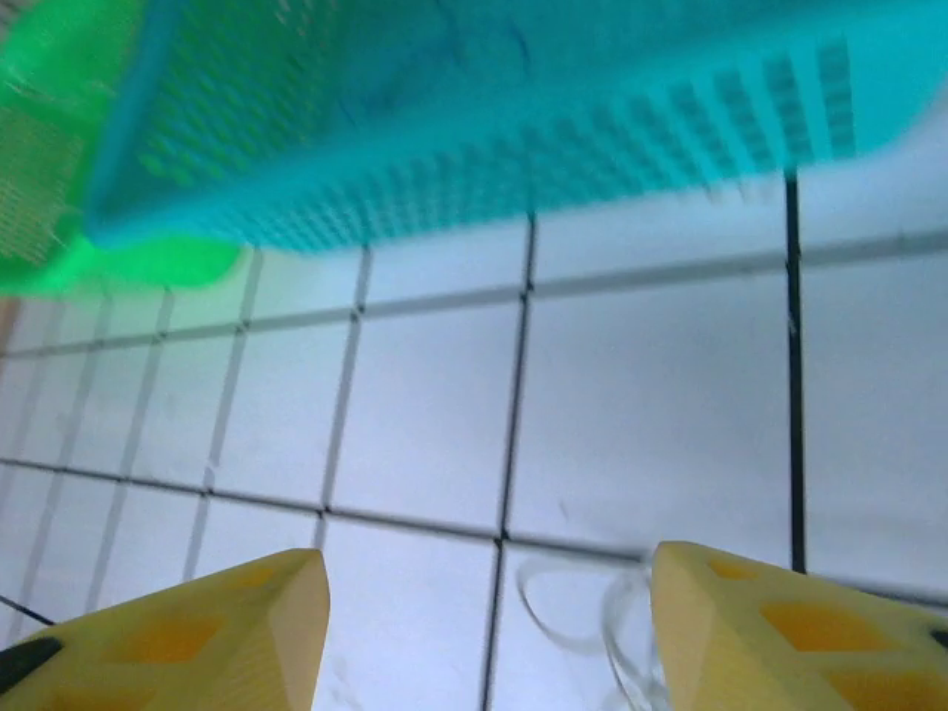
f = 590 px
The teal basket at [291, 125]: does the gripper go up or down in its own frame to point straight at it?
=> up
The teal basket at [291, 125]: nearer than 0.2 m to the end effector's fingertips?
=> no
